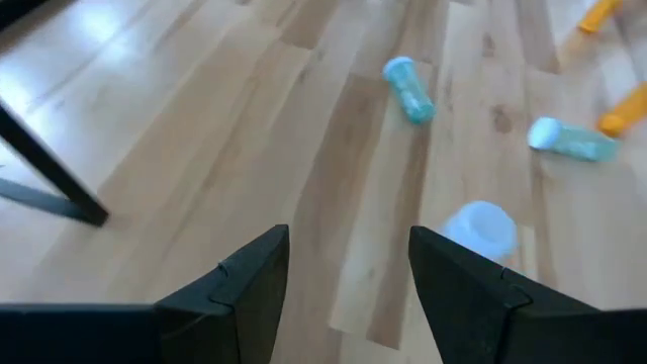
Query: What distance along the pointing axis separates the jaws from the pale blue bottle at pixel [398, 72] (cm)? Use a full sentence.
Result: Along where the gripper points, the separation between its tips and the pale blue bottle at pixel [398, 72] is 22.7 centimetres.
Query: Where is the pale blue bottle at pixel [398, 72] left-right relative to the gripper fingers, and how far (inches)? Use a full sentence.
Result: In the left-right direction, the pale blue bottle at pixel [398, 72] is displaced from the claw by 2.3 inches right.
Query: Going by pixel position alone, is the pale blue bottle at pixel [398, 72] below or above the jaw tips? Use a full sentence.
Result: The pale blue bottle at pixel [398, 72] appears above the jaw tips in the picture.
